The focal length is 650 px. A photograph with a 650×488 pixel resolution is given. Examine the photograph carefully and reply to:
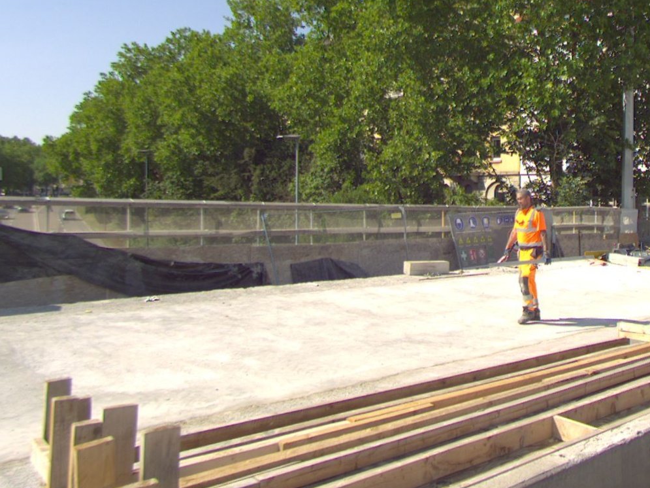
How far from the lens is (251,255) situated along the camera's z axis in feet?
40.9

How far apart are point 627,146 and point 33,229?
18.1 meters

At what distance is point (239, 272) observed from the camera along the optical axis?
12.4 metres

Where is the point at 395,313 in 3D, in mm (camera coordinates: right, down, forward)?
(1011, 947, 9183)

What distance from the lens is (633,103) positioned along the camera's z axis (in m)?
23.3

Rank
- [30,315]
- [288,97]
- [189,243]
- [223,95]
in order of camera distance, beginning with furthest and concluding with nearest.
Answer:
[223,95] > [288,97] > [189,243] > [30,315]

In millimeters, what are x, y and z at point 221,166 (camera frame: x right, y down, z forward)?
(-6600, -4874, 43588)

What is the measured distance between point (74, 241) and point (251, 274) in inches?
121

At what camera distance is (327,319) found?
8722mm

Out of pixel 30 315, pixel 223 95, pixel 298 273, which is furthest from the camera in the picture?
pixel 223 95

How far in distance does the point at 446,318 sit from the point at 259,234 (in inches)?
190

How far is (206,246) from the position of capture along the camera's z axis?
11.9 meters

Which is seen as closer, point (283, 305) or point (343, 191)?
point (283, 305)

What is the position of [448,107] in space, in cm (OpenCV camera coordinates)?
(437, -464, 2244)

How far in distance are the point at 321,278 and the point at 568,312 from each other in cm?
535

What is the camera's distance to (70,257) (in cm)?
1056

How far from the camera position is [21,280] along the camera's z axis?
10.3 m

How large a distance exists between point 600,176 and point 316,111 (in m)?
12.8

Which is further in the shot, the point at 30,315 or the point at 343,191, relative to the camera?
the point at 343,191

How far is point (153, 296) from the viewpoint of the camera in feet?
33.5

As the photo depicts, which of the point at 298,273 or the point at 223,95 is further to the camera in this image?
the point at 223,95

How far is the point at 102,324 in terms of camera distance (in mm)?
8272

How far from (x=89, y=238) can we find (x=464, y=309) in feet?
19.4
